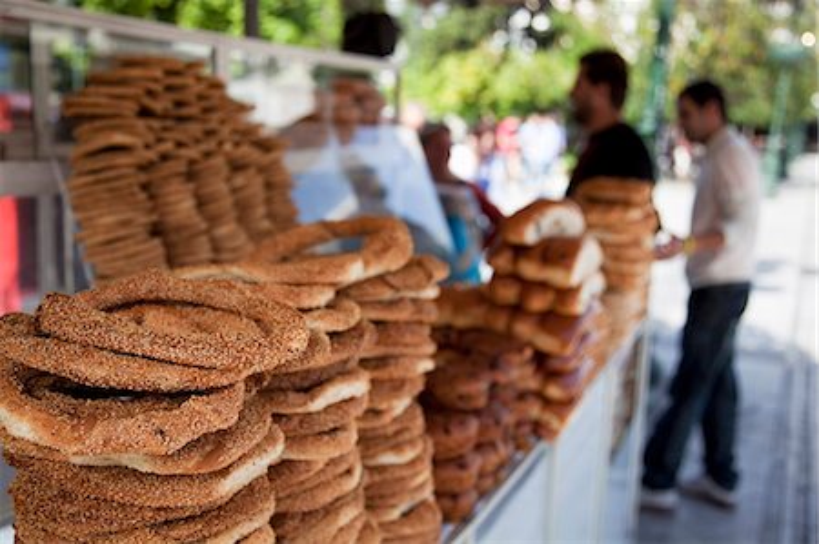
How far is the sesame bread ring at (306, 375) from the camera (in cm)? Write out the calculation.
Endpoints: (263, 386), (357, 366)
Actual size ≈ 15.3 cm
Size in pixels = √((357 - 263)² + (386 - 366)²) = 96 px
Focal length ≈ 830 px
Depth = focal length × actual size / size in pixels = 830 × 15.3 / 96 = 132.3 cm
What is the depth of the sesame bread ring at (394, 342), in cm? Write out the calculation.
Endpoints: (365, 350), (436, 348)
Actual size ≈ 14.1 cm
Size in pixels = √((436 - 365)² + (350 - 348)²) = 71 px
Depth = focal length × actual size / size in pixels = 830 × 14.1 / 71 = 164.8 cm
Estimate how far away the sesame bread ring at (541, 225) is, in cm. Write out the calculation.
Endpoints: (497, 237), (584, 219)
Actual size ≈ 29.5 cm
Size in pixels = √((584 - 497)² + (237 - 219)²) = 89 px
Depth = focal length × actual size / size in pixels = 830 × 29.5 / 89 = 275.1 cm
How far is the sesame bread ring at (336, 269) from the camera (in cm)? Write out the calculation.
Endpoints: (240, 263), (412, 243)
Actual size ≈ 35.1 cm
Size in pixels = √((412 - 240)² + (263 - 243)²) = 173 px
Depth = focal length × actual size / size in pixels = 830 × 35.1 / 173 = 168.4 cm
